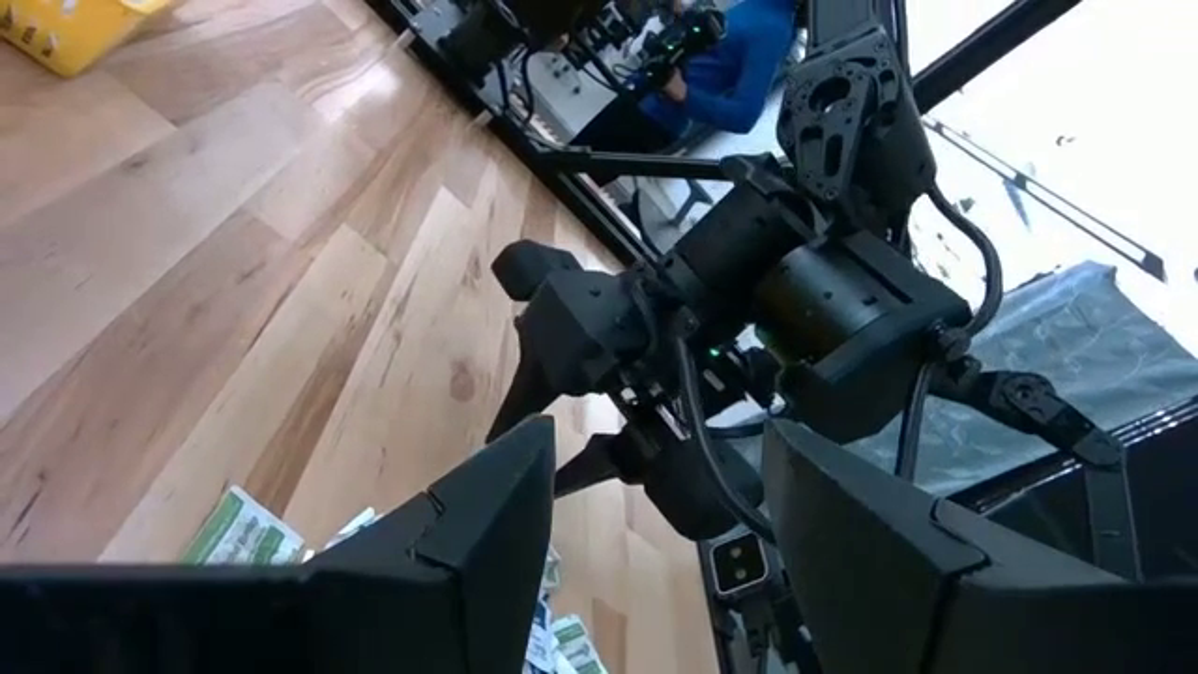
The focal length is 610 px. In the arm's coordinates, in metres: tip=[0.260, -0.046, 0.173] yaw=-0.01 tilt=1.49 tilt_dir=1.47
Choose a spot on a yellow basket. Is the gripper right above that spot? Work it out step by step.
Yellow basket: pixel (64, 30)
Spot straight below the gripper: below the image
Gap right in the image: about -0.209 m
Gap up in the image: about 0.197 m
Image right, in the arm's axes = (cos(yaw), sin(yaw)) = (cos(-0.01), sin(-0.01)) = (1.000, -0.010)
Image up, in the arm's axes = (-sin(yaw), cos(yaw)) = (0.010, 1.000)
Move = gap right * image right + gap up * image up = -0.209 * (1.000, -0.010) + 0.197 * (0.010, 1.000) = (-0.207, 0.199) m
New position = tip + move = (0.260, -0.046) + (-0.207, 0.199) = (0.053, 0.153) m
Length of the move = sqrt((-0.207)^2 + 0.199^2) = 0.287 m
Lined up (within 0.02 m)? 0.287 >= 0.02, so no
